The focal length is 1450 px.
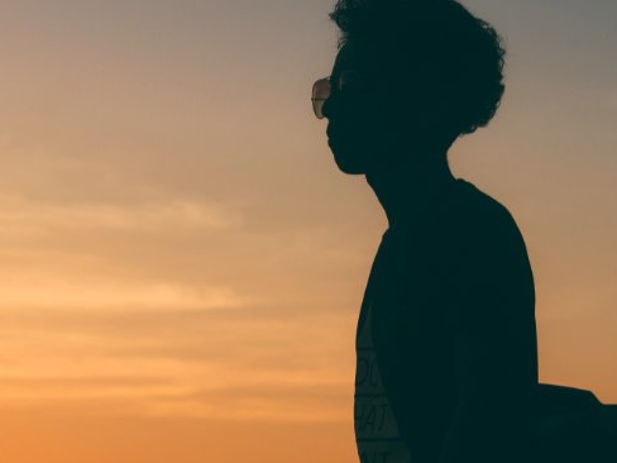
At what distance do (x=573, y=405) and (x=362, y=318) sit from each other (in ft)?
1.82

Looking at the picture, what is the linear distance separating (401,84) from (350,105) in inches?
5.6

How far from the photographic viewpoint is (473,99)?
378cm

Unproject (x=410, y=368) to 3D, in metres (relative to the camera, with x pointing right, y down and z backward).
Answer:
(0.23, 0.31, -3.27)

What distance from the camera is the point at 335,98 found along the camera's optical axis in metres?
3.76

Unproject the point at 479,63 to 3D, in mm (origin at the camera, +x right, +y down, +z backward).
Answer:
(449, -439, -3786)

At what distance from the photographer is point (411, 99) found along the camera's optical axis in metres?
3.72

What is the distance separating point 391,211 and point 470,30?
0.53 m

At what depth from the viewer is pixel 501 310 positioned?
10.1 ft

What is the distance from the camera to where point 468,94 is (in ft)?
12.4

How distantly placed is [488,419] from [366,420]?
1.67ft

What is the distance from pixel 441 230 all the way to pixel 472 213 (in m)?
0.08

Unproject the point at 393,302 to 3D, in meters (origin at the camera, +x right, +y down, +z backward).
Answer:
(0.20, 0.16, -3.35)

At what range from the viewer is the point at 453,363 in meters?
3.14

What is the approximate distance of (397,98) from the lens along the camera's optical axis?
12.2 feet

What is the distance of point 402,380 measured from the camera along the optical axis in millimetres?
3285

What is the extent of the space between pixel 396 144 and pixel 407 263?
1.45 feet

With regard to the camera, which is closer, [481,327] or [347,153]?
[481,327]

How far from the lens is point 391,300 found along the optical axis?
3.36 m

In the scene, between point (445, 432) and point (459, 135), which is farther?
point (459, 135)
